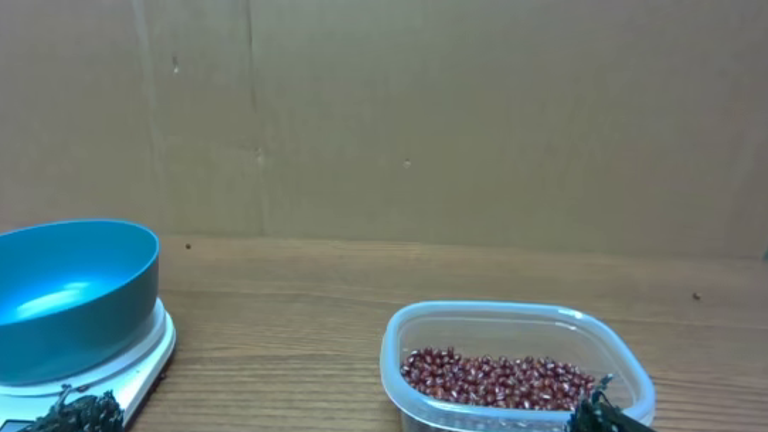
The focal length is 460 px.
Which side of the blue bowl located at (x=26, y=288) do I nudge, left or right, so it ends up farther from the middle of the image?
right
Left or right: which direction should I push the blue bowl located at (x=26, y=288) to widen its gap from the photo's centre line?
left
